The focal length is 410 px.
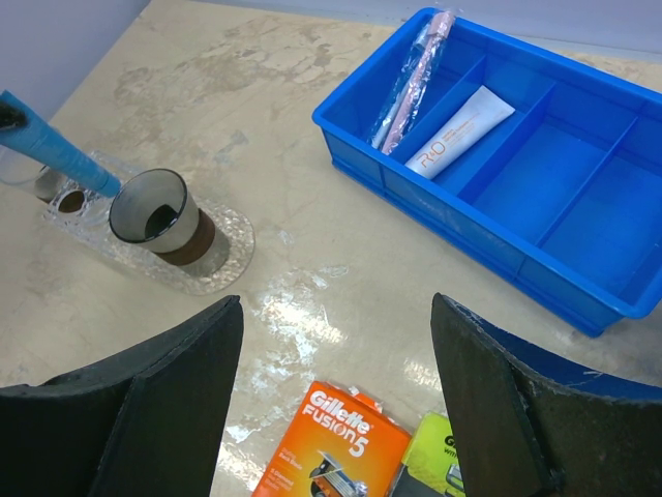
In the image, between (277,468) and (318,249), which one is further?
(318,249)

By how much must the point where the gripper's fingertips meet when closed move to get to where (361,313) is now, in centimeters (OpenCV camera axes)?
(2.4, 4.2, 26.7)

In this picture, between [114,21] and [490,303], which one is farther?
[114,21]

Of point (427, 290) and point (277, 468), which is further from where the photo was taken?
point (427, 290)

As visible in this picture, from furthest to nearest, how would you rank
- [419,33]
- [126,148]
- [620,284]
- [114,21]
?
[114,21]
[126,148]
[419,33]
[620,284]

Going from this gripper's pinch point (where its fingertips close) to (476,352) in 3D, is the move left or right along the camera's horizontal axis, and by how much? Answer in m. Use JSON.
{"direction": "right", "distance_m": 0.035}

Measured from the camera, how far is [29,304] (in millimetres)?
508

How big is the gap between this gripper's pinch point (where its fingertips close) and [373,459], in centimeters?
24.5

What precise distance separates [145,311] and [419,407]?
12.72 inches

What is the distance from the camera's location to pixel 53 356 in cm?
47.0

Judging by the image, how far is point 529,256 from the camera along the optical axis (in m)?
0.319

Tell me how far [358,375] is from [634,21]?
1.703 ft

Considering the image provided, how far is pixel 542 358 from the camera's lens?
0.086 metres

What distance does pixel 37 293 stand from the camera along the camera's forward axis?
1.686 feet

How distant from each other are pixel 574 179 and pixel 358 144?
231 mm

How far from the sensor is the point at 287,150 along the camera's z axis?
1.724 ft

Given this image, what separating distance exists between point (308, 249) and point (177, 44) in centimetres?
46.7

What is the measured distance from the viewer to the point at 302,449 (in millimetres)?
353

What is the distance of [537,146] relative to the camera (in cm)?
44.8

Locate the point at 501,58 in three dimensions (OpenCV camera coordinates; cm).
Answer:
(17.5, -21.2, 43.5)

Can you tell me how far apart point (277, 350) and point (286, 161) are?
0.240 metres

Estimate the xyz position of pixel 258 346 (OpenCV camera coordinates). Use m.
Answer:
(-0.085, 0.095, 0.425)

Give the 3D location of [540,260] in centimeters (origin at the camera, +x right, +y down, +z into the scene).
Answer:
(15.6, 0.4, 31.4)

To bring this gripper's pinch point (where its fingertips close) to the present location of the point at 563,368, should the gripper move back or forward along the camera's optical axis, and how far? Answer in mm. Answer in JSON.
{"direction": "back", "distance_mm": 69}

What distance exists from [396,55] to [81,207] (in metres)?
0.417

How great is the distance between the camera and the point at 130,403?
7.0 centimetres

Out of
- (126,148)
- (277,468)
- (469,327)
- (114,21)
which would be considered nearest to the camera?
(469,327)
